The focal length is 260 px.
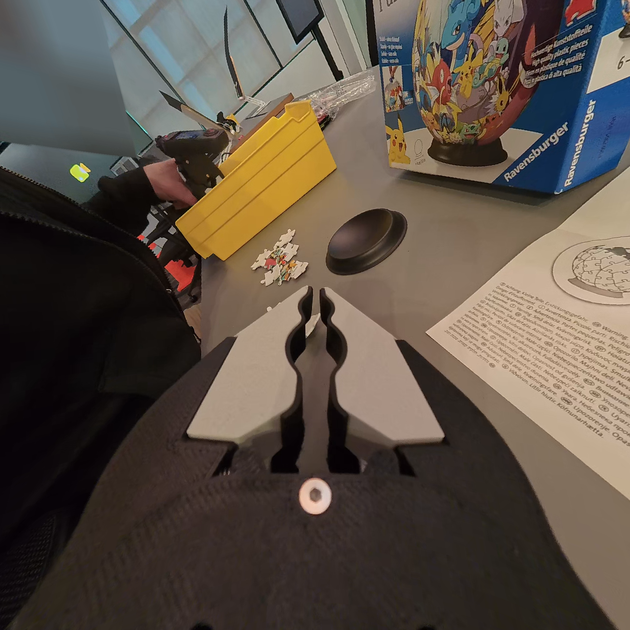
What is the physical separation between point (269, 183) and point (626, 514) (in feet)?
1.594

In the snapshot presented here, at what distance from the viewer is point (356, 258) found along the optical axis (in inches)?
9.91

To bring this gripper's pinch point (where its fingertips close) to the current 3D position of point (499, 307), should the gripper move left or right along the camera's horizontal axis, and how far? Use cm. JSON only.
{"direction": "right", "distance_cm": 11.0}

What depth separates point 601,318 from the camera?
0.415 ft

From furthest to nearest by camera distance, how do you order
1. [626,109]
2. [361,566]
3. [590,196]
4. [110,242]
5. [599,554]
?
[110,242] > [590,196] > [626,109] > [599,554] > [361,566]

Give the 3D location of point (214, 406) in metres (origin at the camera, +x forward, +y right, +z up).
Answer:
(0.071, -0.027, -0.024)

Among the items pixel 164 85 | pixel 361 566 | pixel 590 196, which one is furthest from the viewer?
pixel 164 85

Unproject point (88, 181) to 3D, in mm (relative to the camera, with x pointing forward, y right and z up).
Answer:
(2824, -2421, 1429)

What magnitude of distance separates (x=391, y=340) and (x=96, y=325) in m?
0.272

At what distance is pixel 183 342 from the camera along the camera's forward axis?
1.068 ft

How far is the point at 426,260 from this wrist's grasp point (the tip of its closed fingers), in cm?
11.3

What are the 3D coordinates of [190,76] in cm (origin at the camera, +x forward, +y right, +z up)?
(383.3, -180.1, 346.1)

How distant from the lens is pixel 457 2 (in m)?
0.171

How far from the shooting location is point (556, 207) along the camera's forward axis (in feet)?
0.579

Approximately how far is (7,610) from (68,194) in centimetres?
391.3

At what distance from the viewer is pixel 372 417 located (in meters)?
0.068

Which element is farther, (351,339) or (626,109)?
(626,109)

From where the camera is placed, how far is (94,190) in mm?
2862

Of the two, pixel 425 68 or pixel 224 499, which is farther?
pixel 425 68

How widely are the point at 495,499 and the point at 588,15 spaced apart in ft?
0.686

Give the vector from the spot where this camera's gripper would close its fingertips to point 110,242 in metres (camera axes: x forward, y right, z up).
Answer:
(0.155, -0.238, 0.069)

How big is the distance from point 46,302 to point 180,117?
5113 millimetres

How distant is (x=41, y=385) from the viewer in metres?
0.198

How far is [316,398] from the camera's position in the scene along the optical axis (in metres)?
0.195

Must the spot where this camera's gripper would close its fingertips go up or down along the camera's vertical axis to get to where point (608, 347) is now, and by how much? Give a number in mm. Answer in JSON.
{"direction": "down", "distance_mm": 30}

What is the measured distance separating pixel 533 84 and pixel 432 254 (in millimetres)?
109

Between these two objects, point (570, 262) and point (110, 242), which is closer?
point (570, 262)
